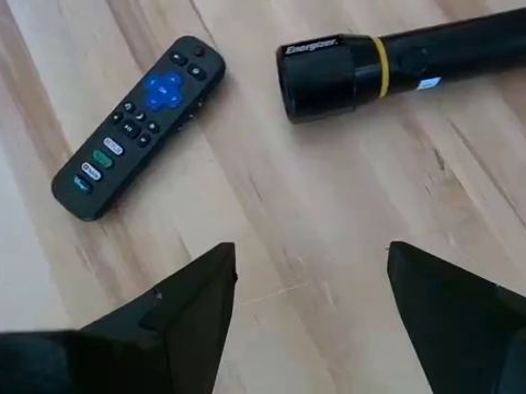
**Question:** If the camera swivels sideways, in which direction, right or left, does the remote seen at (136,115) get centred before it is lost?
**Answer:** left

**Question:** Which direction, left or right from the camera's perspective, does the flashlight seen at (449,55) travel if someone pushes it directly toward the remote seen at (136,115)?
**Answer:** left

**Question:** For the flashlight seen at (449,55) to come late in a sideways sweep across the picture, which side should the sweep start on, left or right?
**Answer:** left

